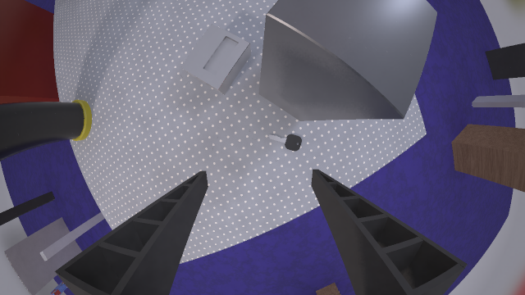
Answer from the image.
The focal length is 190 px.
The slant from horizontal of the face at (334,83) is 90 deg.
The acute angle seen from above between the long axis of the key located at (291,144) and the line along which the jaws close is 16 deg.
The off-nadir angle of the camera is 7 deg.
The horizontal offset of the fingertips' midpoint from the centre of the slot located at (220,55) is 15 centimeters.
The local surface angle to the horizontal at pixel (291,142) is 0 deg.
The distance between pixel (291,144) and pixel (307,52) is 23 centimeters.
